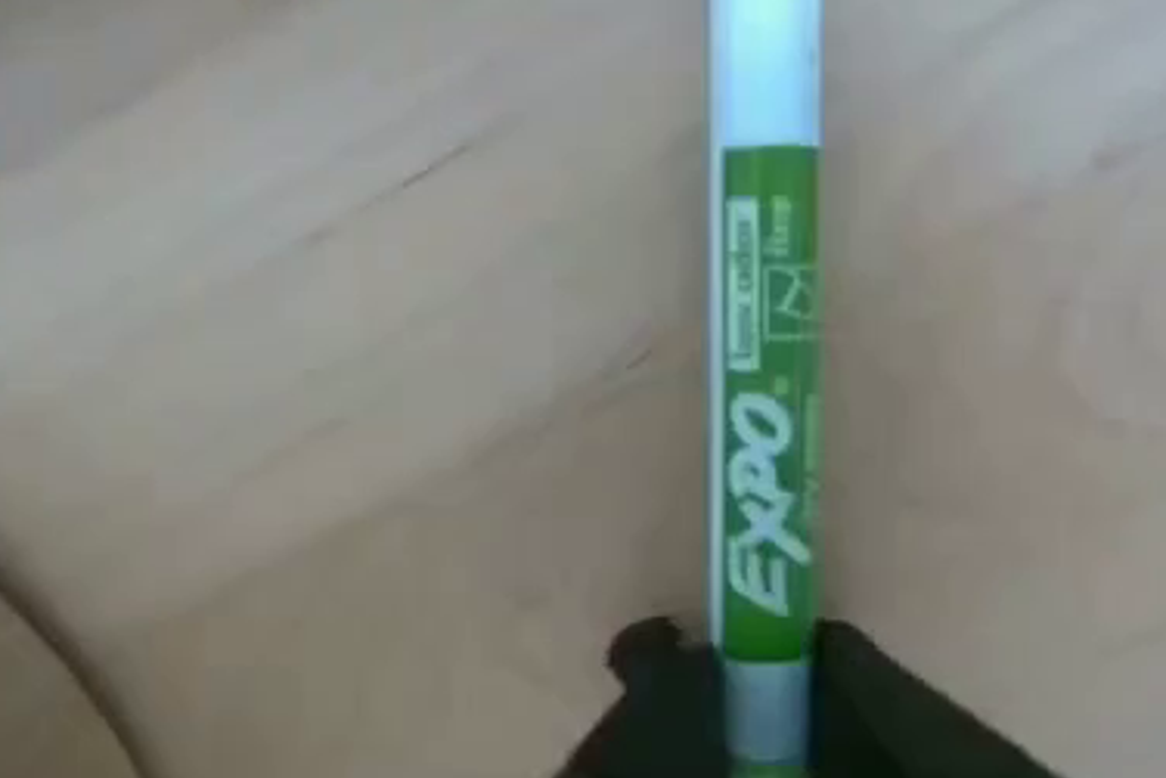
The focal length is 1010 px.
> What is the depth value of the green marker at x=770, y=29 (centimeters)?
Roughly 8.5 centimeters
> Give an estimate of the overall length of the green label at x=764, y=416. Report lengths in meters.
Roughly 0.046 meters
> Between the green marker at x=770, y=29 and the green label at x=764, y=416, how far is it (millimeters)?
Roughly 33 millimeters
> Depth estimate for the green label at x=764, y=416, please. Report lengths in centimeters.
Roughly 9.1 centimeters
